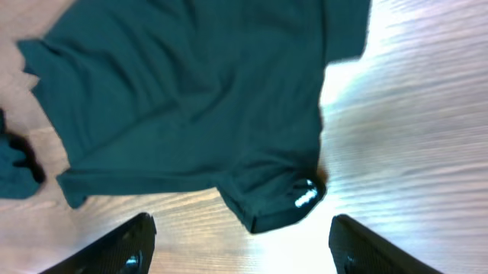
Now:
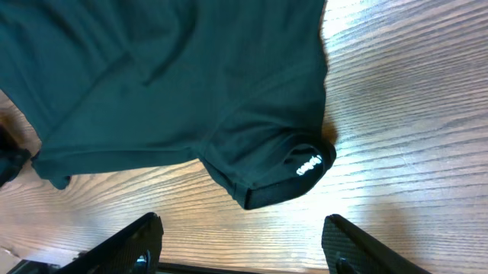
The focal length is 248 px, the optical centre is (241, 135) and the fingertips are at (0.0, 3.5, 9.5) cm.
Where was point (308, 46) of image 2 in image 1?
[310, 110]
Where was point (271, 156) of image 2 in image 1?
[277, 188]
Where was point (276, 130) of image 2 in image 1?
[282, 168]
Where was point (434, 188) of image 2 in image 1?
[399, 222]
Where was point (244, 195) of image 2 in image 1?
[251, 221]
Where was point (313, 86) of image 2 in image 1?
[312, 138]
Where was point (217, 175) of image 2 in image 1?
[230, 202]
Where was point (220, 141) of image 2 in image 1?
[238, 174]
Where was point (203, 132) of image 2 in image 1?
[224, 165]
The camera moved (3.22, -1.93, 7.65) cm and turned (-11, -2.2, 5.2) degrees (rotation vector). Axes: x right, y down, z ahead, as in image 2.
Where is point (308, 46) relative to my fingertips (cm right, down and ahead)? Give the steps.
In image 1: (310, 110)
Lens distortion: small, but the shift is too small to rely on once the turn is undone
Estimated depth ~ 20.9 cm
Right of the camera = (x - centre x) * depth / focal length = (308 - 241) * 20.9 / 248 = 5.6 cm
Down from the camera = (y - centre y) * depth / focal length = (46 - 135) * 20.9 / 248 = -7.5 cm
From the fingertips = (right, down, depth) - fingertips = (5.6, -7.5, 20.9) - (0.0, 3.5, 9.5) = (5.6, -11.0, 11.4) cm
Is that point where the fingertips would close? no
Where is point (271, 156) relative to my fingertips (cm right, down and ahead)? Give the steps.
In image 1: (277, 188)
Lens distortion: small
Corrected for the turn = (277, 188) rotated by (11, 2.2, -5.2) degrees = (288, 136)
Shift in y = 136 - 156 = -20 px
Pixels from centre = 136 - 135 = 1 px
Depth = (focal length * move down - pixels from centre * move ahead) / shift = (248 * (-1.93) - 1 * 7.65) / (-20) = (-478.64 - 7.65) / (-20) = -486.29 / (-20) = 24.3 cm
Right of the camera = (x - centre x) * depth / focal length = (271 - 241) * 24.3 / 248 = 2.9 cm
Down from the camera = (y - centre y) * depth / focal length = (156 - 135) * 24.3 / 248 = 2.1 cm
From the fingertips = (right, down, depth) - fingertips = (2.9, 2.1, 24.3) - (0.0, 3.5, 9.5) = (2.9, -1.4, 14.8) cm
Is that point where the fingertips would close? no
